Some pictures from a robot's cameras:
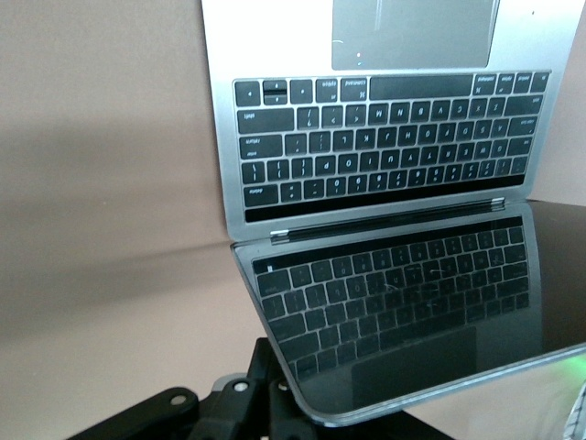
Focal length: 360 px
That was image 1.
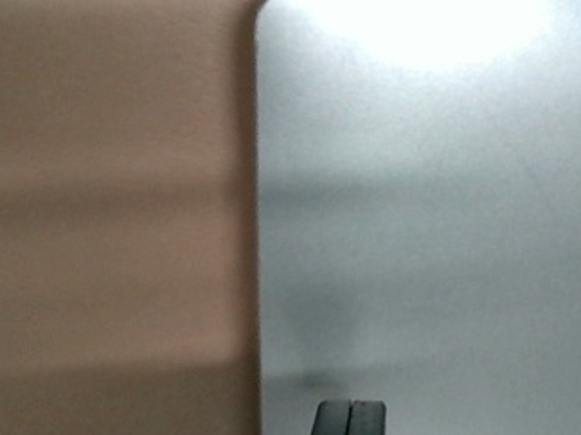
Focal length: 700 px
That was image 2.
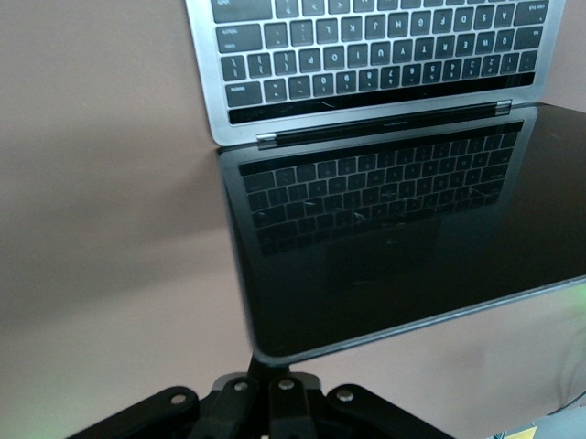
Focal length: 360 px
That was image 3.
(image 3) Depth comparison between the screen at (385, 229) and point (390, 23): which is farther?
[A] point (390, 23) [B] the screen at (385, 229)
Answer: [A] point (390, 23)
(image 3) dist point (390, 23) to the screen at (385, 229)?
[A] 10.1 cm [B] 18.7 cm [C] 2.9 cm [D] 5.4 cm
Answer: [B] 18.7 cm
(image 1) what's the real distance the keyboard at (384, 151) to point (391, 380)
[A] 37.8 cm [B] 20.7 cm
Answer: [B] 20.7 cm
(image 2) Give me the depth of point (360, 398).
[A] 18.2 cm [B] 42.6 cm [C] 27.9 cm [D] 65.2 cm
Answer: [A] 18.2 cm
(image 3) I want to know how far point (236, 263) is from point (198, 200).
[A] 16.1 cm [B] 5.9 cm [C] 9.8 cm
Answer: [A] 16.1 cm
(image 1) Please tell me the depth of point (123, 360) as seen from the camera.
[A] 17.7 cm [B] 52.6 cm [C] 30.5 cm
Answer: [C] 30.5 cm
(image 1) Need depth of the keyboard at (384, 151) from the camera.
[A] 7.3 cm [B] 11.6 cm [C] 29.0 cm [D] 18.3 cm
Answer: [C] 29.0 cm
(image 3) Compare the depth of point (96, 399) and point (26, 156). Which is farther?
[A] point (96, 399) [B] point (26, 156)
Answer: [A] point (96, 399)
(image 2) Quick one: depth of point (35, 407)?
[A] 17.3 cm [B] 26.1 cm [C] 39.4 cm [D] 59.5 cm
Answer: [A] 17.3 cm
